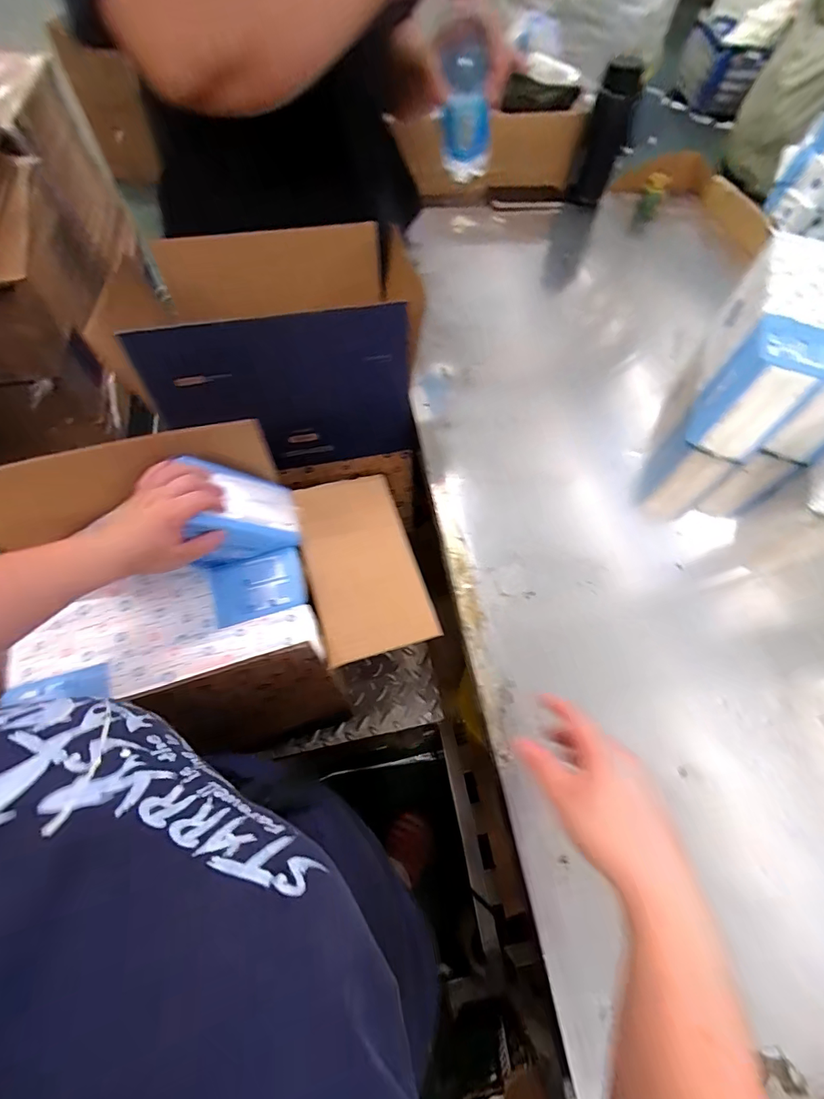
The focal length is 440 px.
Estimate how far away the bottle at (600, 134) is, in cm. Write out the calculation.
Endpoints: (633, 60), (579, 207)
Real size ≈ 36.0 cm
Size in pixels = √((633 − 579)² + (207 − 60)²) = 157 px
Depth = focal length × real size / size in pixels = 440 × 36.0 / 157 = 100.9 cm
